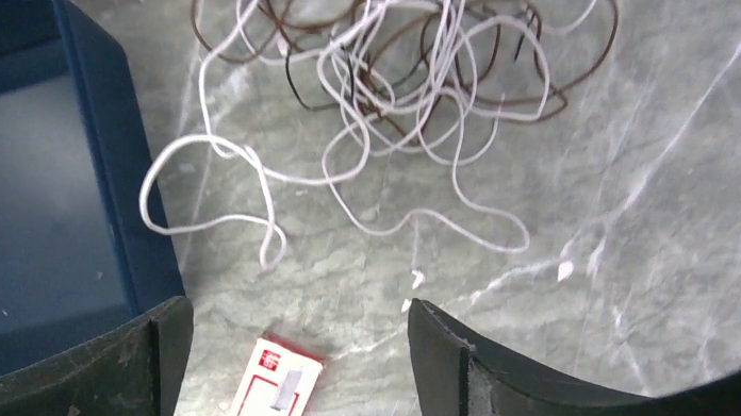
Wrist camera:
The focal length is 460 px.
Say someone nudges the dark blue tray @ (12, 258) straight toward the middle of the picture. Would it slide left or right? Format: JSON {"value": "right"}
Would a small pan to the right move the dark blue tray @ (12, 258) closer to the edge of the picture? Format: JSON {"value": "yes"}
